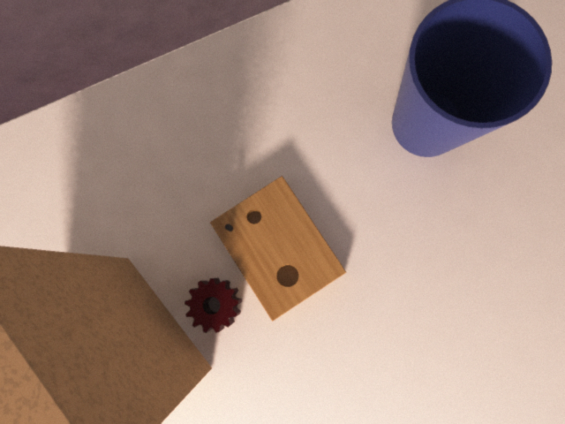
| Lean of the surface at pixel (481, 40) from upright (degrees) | 6 |
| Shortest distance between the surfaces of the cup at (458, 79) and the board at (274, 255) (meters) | 0.087 |
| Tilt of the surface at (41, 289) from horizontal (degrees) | 90 |
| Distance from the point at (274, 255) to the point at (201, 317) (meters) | 0.066 |
